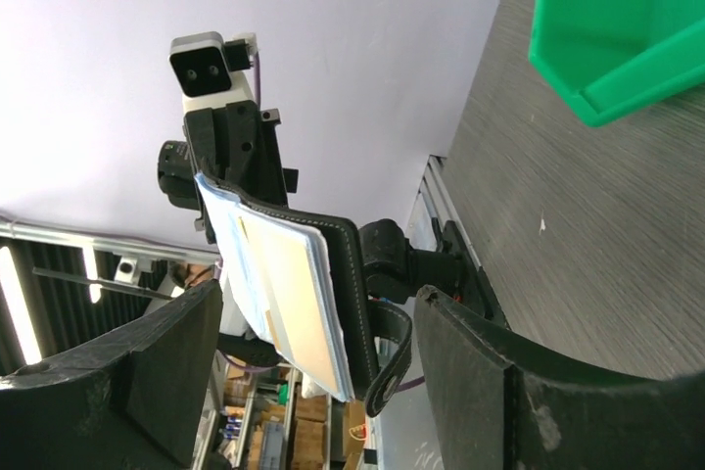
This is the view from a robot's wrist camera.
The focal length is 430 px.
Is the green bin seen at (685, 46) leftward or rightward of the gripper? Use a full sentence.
To bring the tool in line with the green bin seen at (685, 46), nudge it right.
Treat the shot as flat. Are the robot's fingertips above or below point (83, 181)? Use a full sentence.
The robot's fingertips appear below point (83, 181) in the shot.
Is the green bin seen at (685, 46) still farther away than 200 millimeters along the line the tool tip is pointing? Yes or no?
no
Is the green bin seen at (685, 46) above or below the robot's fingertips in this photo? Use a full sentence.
The green bin seen at (685, 46) appears above the robot's fingertips in the photo.
